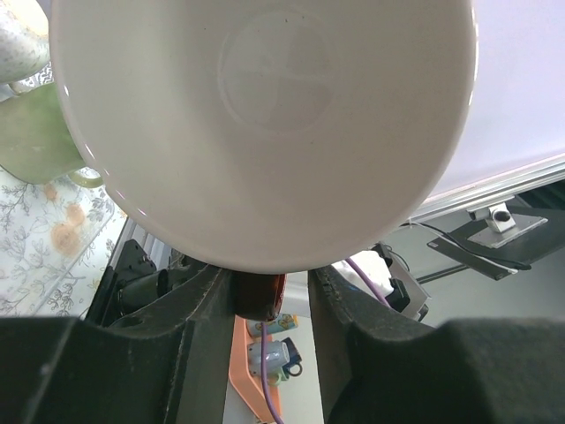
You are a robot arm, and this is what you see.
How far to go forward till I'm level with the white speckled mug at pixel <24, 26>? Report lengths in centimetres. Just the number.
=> 22.6
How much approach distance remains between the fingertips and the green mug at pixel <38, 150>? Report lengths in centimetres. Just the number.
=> 17.2
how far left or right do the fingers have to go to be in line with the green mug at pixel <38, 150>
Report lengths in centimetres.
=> left: 22.5
